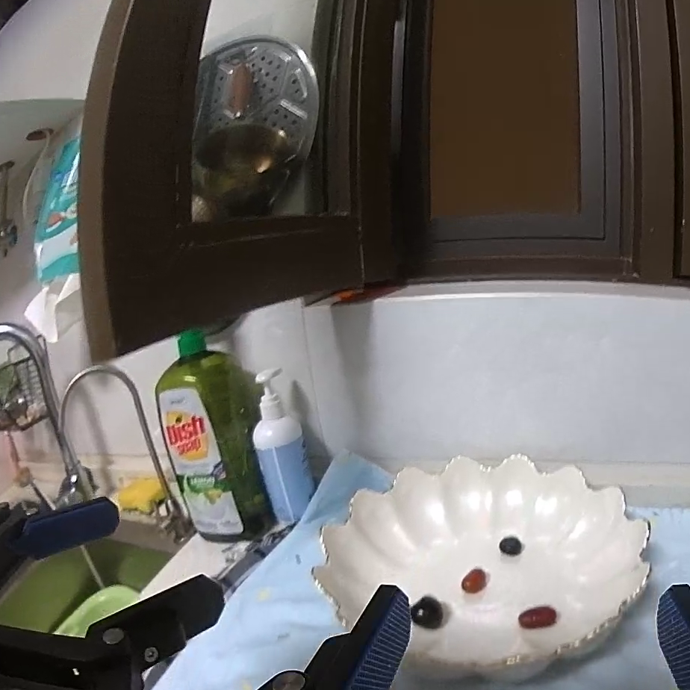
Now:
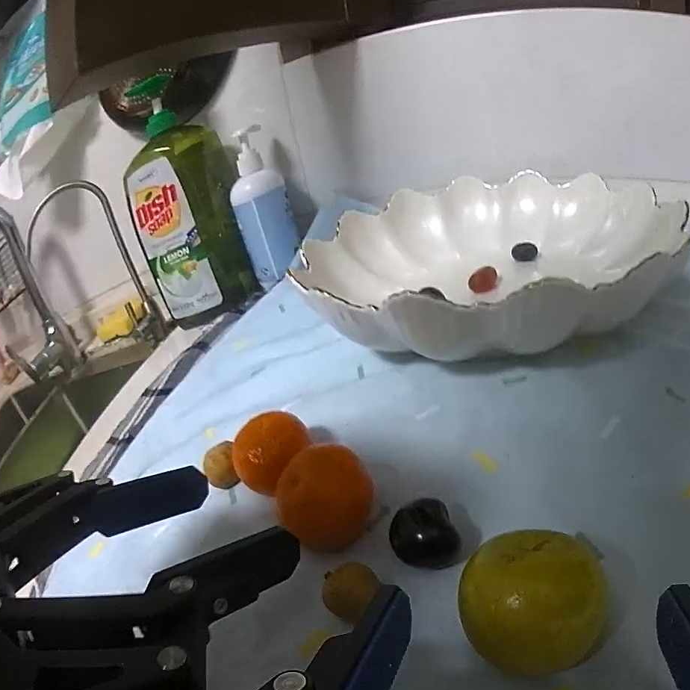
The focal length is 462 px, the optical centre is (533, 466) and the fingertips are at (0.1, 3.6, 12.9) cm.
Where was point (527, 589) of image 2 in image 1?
out of view
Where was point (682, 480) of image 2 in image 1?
out of view
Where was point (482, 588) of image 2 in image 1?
out of view
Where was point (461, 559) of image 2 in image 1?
out of view
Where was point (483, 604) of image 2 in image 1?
out of view
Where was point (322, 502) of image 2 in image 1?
out of view
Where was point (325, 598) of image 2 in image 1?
out of view
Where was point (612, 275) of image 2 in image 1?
[581, 587]
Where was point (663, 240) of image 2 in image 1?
[626, 560]
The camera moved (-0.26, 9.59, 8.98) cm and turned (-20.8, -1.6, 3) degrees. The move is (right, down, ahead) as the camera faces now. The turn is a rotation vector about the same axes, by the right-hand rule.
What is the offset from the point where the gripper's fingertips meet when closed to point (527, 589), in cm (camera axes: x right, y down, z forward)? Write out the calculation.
Match in image 1: out of view, so can't triangulate
Depth by eye ≈ 12.6 cm
Right of the camera = (x − centre x) × depth ÷ focal length = (527 − 533) × 12.6 ÷ 462 = -0.2 cm
Down from the camera = (y − centre y) × depth ÷ focal length = (589 − 466) × 12.6 ÷ 462 = 3.4 cm
From the fingertips = (right, down, depth) − fingertips = (-0.2, 3.4, 12.6) − (0.1, 3.6, 12.9) = (-0.3, -0.2, -0.3) cm
Would the fingertips close on that exact spot? yes
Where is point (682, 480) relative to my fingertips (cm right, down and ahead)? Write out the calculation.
Match in image 1: out of view, so can't triangulate
Depth by eye ≈ 20.0 cm
Right of the camera ≈ 6.7 cm
Down from the camera ≈ 0.6 cm
From the fingertips = (right, down, depth) − fingertips = (6.7, 0.6, 20.0) − (0.1, 3.6, 12.9) = (6.6, -3.0, 7.1) cm
Would the fingertips close on that exact spot? no
